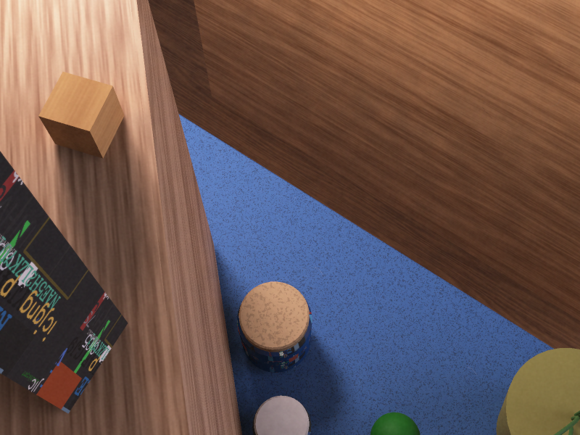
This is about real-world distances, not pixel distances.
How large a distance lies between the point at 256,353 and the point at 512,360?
32.8 centimetres

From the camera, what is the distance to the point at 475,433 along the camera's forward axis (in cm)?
89.8

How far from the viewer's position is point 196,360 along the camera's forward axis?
462 mm

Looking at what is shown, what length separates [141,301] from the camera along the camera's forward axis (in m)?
0.383

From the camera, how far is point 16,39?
1.481 feet

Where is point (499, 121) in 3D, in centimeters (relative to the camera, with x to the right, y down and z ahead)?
(34.2, -15.7, 121.2)

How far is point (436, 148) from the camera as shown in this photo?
1.391 m

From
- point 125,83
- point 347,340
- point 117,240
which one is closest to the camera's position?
point 117,240

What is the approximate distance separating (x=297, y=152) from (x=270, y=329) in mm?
962

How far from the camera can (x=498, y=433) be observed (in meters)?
0.876

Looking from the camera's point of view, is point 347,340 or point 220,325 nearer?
point 220,325

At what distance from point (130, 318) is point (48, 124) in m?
0.114

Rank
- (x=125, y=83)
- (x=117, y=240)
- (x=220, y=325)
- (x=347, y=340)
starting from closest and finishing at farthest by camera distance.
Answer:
(x=117, y=240) → (x=125, y=83) → (x=220, y=325) → (x=347, y=340)

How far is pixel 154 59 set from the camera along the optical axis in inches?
20.73

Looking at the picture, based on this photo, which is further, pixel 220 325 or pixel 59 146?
pixel 220 325

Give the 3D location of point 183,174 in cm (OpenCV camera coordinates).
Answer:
(-9.0, -3.7, 63.1)

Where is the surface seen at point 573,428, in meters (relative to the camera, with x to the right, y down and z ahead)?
(0.289, 0.216, 0.759)

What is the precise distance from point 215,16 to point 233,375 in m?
0.840

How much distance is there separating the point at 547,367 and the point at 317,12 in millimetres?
741

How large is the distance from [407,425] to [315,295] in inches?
8.21

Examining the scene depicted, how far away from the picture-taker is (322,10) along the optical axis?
1266 millimetres

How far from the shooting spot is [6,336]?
0.881 feet
